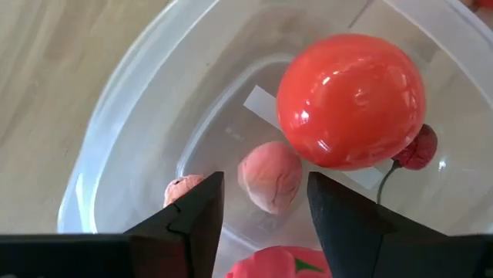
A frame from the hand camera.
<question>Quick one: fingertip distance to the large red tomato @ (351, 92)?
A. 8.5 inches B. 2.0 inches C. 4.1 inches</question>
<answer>B</answer>
